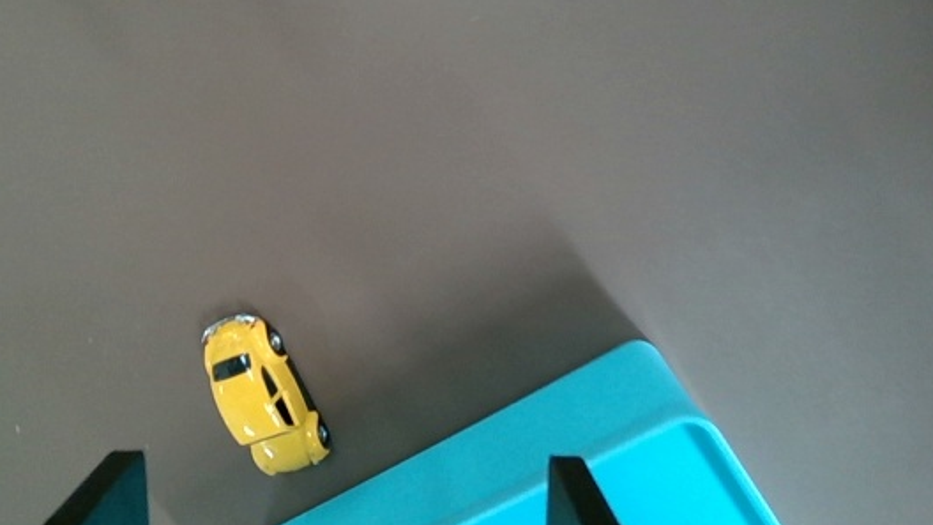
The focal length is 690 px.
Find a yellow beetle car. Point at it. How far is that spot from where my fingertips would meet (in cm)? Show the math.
Where the fingertips would meet: pixel (353, 470), depth ≈ 16.4 cm
Yellow beetle car: pixel (265, 409), depth ≈ 40.3 cm
Ahead = object depth - fingertip depth = 40.3 - 16.4 = 23.9 cm
Right of the fingertips ≈ -6.7 cm
Down from the fingertips ≈ 5.1 cm
Distance = √(ahead² + right² + down²) = √(23.9² + (-6.7)² + 5.1²) = 25.3 cm
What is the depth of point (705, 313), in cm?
38.6
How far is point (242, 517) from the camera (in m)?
0.467
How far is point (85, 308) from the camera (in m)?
0.434
